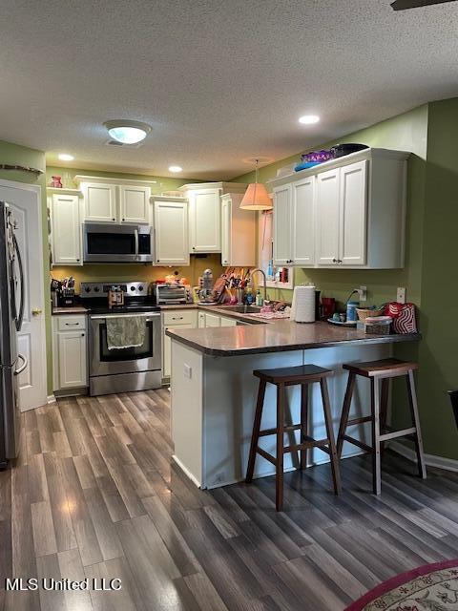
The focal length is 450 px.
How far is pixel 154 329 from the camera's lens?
5.08 meters

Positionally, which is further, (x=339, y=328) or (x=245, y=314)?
(x=245, y=314)

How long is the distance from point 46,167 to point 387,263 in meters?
3.88

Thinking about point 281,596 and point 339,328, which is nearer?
point 281,596

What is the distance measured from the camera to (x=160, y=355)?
5133 mm

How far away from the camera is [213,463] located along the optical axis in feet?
9.33

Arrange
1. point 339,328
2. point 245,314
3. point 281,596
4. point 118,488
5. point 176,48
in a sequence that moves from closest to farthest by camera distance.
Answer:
point 281,596
point 176,48
point 118,488
point 339,328
point 245,314

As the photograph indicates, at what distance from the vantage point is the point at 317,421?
3168 mm

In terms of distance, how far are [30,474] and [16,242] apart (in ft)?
6.03

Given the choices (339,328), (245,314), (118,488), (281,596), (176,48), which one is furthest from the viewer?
(245,314)

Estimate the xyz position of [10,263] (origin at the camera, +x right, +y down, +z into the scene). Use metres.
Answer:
(-1.52, -0.29, 3.14)

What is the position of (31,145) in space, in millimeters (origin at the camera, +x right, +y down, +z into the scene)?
(-1845, -1496, 4223)

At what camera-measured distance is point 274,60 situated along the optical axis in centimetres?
244

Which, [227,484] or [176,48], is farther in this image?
[227,484]

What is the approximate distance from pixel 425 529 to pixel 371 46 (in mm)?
2522

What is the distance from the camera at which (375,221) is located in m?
3.16

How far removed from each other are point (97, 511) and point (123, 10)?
254 cm

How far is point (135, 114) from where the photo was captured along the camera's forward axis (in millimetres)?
3318

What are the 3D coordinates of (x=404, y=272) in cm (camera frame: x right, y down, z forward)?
(127, -24, 326)

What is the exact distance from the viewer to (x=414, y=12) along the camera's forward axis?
78.1 inches

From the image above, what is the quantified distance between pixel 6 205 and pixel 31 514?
1984 mm

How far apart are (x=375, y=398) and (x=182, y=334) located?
4.33ft

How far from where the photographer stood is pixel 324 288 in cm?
412
